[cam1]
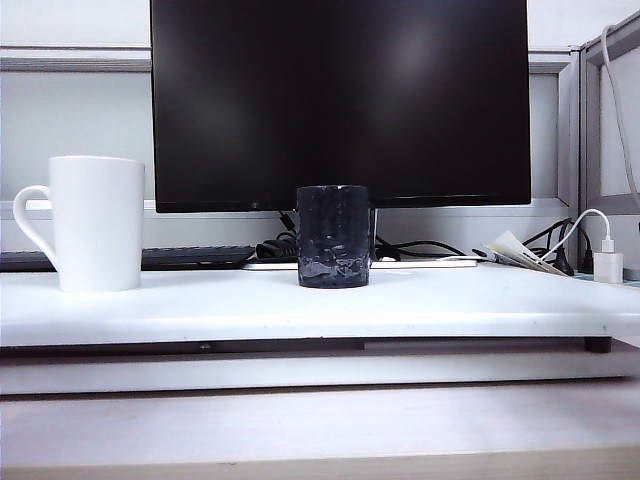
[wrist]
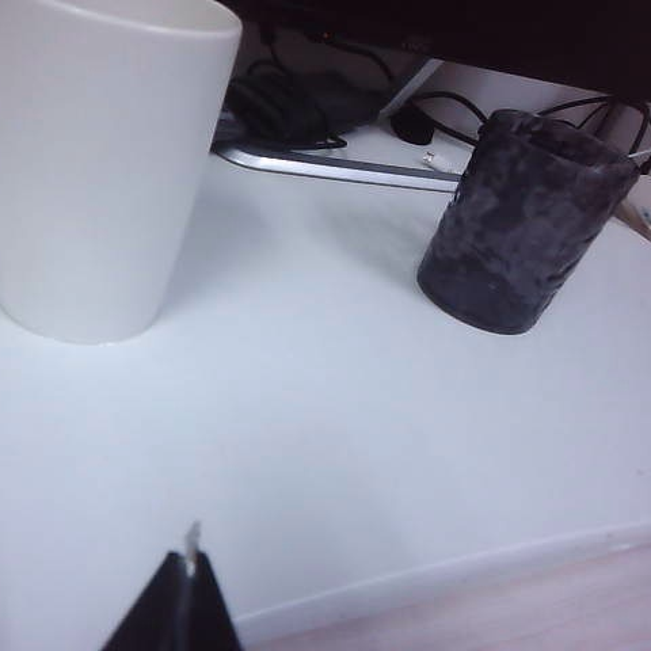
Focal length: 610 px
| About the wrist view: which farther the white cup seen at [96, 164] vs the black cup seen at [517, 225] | the black cup |
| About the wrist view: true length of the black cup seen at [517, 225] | 11.6 cm |
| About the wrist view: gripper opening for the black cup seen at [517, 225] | 7.1 cm |
